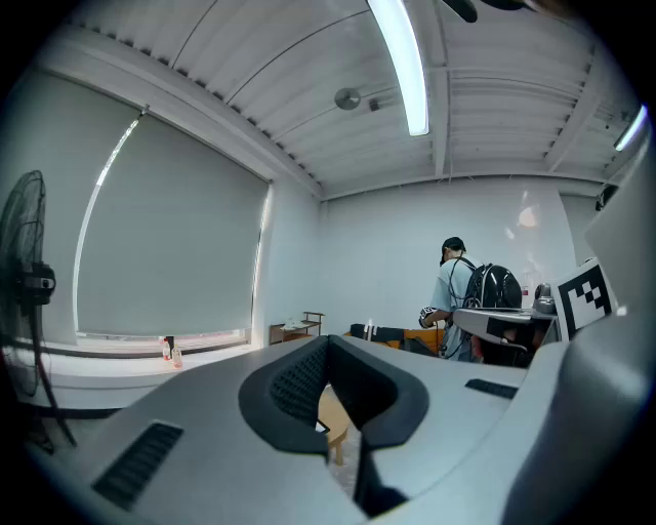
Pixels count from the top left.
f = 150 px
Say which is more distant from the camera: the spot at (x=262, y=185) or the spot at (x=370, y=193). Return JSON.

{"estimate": "spot at (x=370, y=193)"}

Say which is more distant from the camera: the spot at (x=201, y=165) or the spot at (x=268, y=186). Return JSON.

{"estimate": "spot at (x=268, y=186)"}

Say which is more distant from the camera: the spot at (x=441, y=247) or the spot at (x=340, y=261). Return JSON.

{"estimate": "spot at (x=340, y=261)"}

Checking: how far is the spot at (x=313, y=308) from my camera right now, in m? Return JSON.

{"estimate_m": 2.81}

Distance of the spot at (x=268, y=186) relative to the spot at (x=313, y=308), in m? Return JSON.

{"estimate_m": 2.23}

